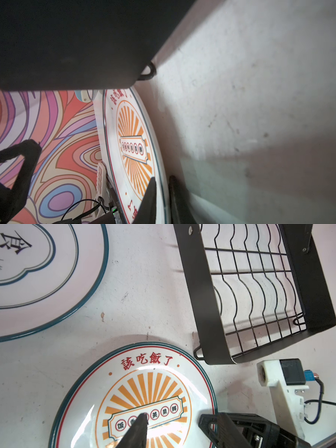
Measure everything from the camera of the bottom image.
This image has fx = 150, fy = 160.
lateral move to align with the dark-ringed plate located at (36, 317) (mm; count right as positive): -145
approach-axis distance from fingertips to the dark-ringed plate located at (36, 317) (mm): 83
